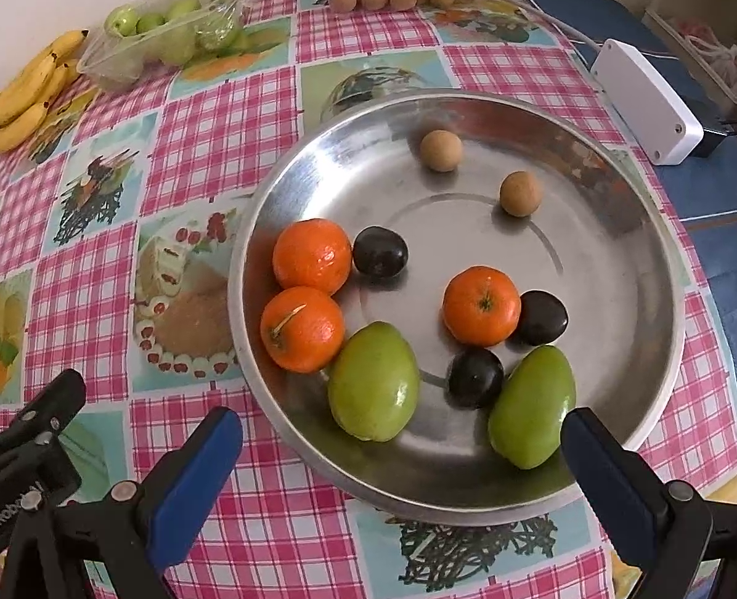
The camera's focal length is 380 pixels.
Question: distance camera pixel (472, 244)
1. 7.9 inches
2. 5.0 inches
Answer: 1

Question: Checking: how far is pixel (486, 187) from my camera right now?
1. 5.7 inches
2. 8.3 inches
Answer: 2

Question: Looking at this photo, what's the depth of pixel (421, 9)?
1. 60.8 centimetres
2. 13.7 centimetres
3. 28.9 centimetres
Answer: 3

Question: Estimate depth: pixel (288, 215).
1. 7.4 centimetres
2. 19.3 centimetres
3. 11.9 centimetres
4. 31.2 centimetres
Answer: 2

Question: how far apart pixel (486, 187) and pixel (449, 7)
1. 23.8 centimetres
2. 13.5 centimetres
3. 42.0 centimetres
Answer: 1

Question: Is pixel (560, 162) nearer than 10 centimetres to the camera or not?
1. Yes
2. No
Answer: 2

